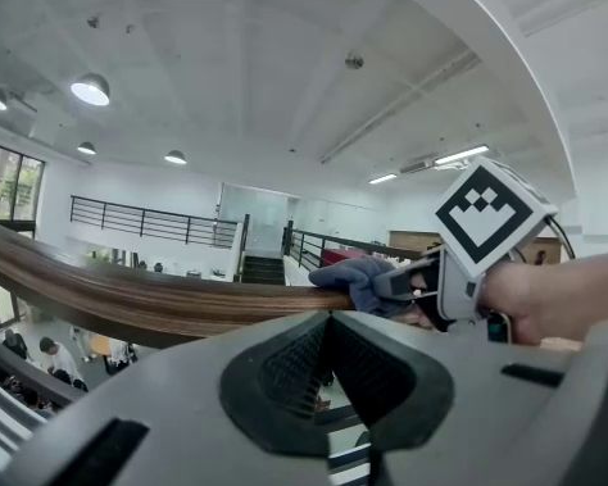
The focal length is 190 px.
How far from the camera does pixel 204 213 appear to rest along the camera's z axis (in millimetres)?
6202

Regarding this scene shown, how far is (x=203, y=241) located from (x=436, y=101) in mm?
7201

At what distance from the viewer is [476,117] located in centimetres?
220.2

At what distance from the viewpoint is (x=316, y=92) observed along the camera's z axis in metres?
3.10

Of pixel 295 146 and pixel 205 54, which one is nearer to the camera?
pixel 205 54

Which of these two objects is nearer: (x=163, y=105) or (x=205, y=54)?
(x=205, y=54)

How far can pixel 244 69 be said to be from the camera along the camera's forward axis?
267.6cm

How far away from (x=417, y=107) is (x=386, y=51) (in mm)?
1258

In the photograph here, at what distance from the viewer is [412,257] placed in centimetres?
146.2

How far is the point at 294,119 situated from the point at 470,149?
13.258 feet

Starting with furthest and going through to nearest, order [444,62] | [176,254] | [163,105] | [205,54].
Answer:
[176,254]
[163,105]
[205,54]
[444,62]

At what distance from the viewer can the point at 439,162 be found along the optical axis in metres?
3.36

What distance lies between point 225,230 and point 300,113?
14.456ft

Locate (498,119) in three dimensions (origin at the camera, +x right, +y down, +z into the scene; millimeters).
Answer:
(3411, -2096, 1973)

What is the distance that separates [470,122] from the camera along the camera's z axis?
7.868 feet

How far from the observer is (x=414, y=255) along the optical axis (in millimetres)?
1440

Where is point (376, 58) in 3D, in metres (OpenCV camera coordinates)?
(1.002, -2.710, 1.954)
